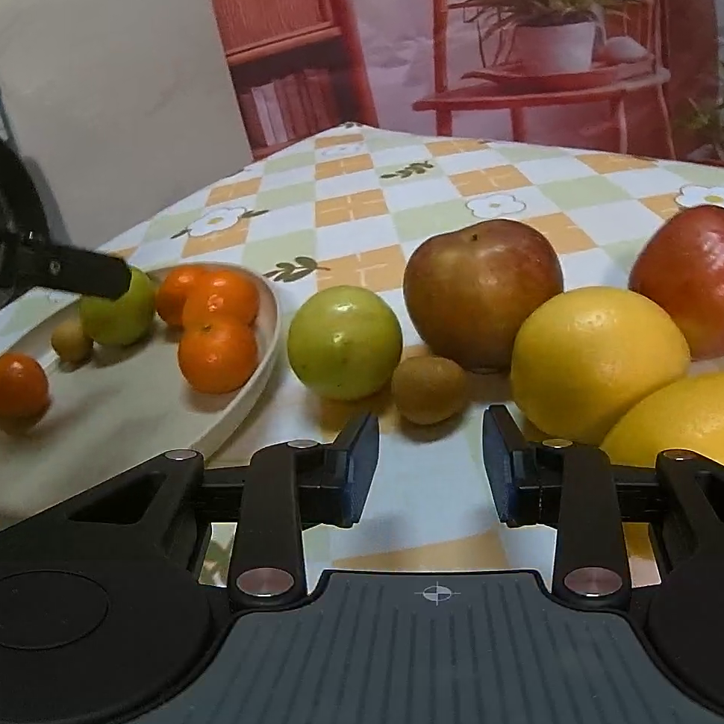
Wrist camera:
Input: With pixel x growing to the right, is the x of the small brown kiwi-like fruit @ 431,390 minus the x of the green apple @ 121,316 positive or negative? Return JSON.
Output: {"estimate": "positive"}
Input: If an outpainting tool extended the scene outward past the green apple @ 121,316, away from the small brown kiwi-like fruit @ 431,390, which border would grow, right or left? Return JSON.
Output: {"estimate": "left"}
